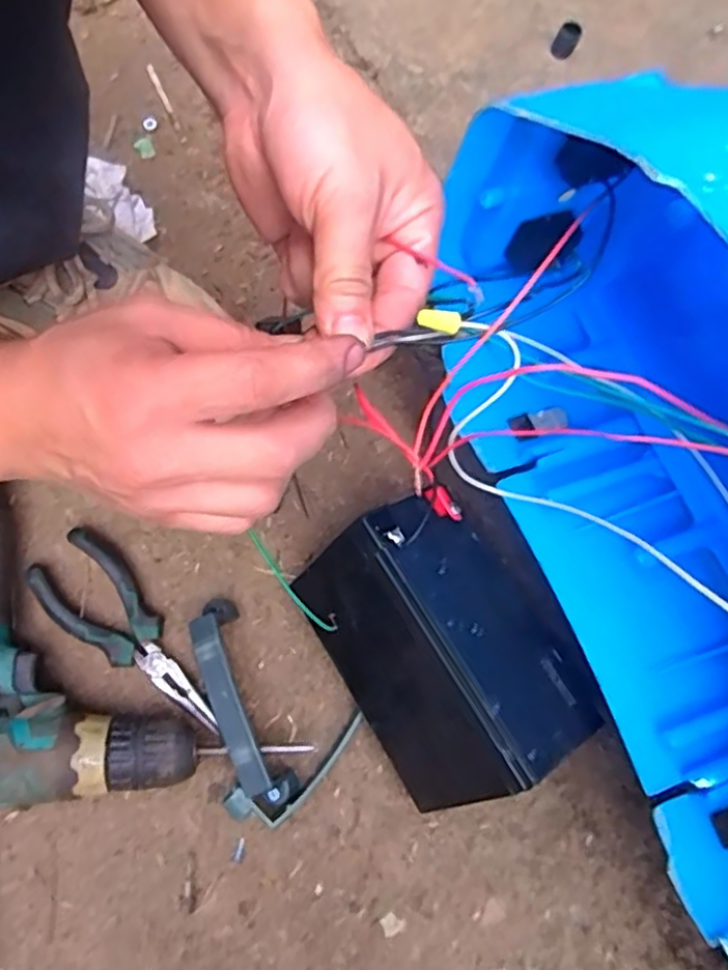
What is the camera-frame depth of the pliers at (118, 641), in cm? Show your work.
Edges: (68, 534), (219, 736)
Actual size across the view ≈ 16.2 cm
Size in pixels = √((219 - 68)² + (736 - 534)²) = 252 px
Focal length ≈ 690 px
Depth = focal length · actual size / size in pixels = 690 · 16.2 / 252 = 44.4 cm
